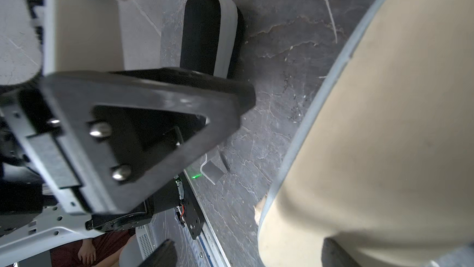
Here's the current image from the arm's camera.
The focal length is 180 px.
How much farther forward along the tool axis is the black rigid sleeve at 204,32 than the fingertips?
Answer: 15.3 cm
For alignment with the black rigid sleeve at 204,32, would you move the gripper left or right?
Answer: left
